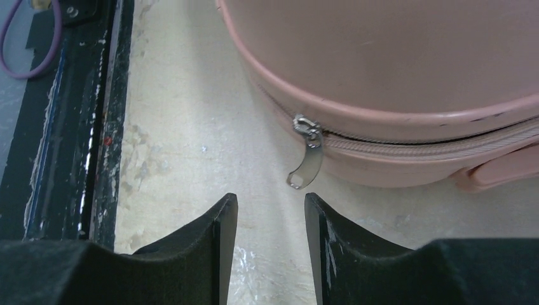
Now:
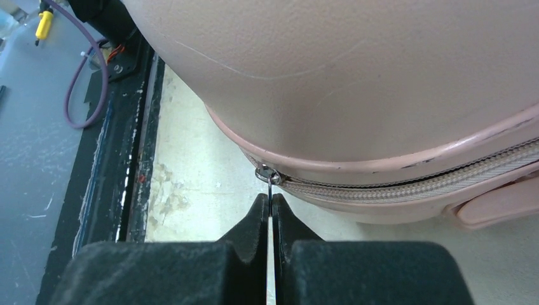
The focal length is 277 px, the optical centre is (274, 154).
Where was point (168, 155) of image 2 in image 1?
[141, 116]
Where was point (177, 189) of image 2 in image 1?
[155, 152]
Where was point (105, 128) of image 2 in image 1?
[58, 80]
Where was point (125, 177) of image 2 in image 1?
[89, 138]
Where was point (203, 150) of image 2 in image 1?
[183, 112]
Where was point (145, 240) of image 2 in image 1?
[118, 207]
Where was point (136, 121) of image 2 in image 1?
[100, 75]
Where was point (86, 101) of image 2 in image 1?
[28, 47]
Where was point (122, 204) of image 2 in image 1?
[86, 168]
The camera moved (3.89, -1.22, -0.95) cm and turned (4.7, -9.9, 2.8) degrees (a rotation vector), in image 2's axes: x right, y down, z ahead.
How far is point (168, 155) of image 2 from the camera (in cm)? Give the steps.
In image 1: (141, 116)
Lens distortion: small
With the camera's turn undone = (141, 116) rotated by (-4.7, 9.9, -2.8) degrees = (196, 146)
Parallax in x = 196 − 168 = 28 px
Pixels from centre = 196 − 274 = -78 px
Depth = (focal length × move right − pixels from centre × move ahead) / parallax = (277 × 3.89 − (-78) × (-0.95)) / 28 = (1077.53 − 74.1) / 28 = 1003.43 / 28 = 35.8 cm
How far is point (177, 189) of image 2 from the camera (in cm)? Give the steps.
In image 1: (155, 152)
Lens distortion: small
With the camera's turn undone = (155, 152) rotated by (-4.7, 9.9, -2.8) degrees = (209, 179)
Parallax in x = 209 − 177 = 32 px
Pixels from centre = 209 − 274 = -65 px
Depth = (focal length × move right − pixels from centre × move ahead) / parallax = (277 × 3.89 − (-65) × (-0.95)) / 32 = (1077.53 − 61.75) / 32 = 1015.78 / 32 = 31.7 cm
